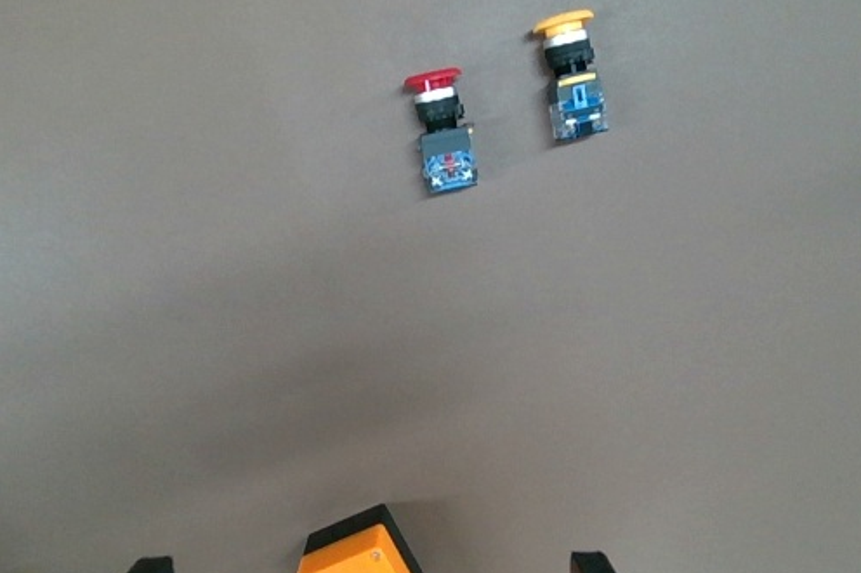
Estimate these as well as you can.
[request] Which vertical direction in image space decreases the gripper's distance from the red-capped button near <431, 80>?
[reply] up
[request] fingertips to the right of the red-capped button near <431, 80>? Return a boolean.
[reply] false
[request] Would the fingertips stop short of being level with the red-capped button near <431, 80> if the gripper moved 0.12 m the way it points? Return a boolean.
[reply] true
